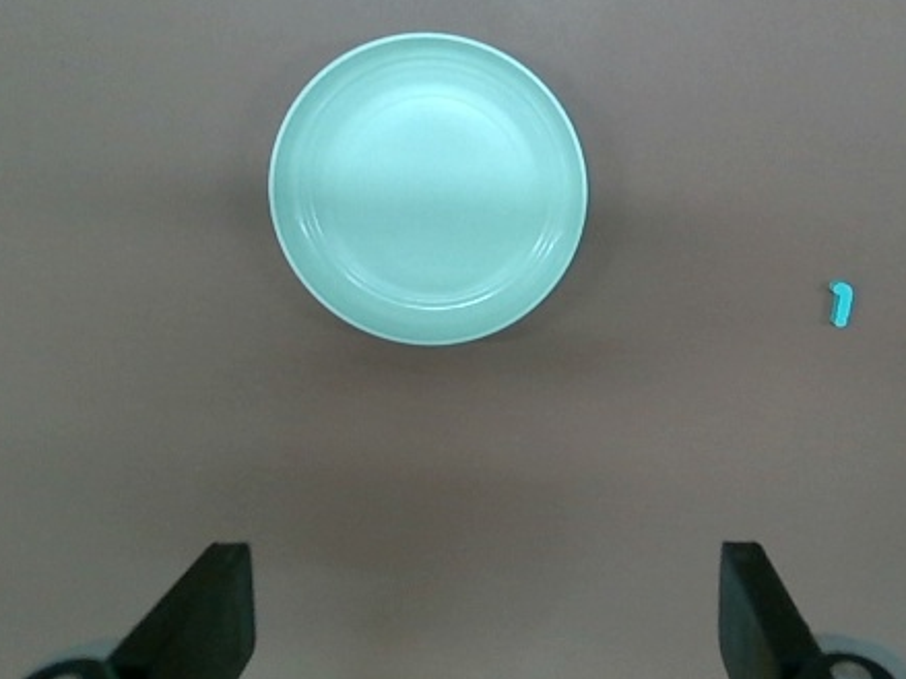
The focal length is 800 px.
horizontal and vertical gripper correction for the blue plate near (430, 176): 0.060 m to the left / 0.084 m up.
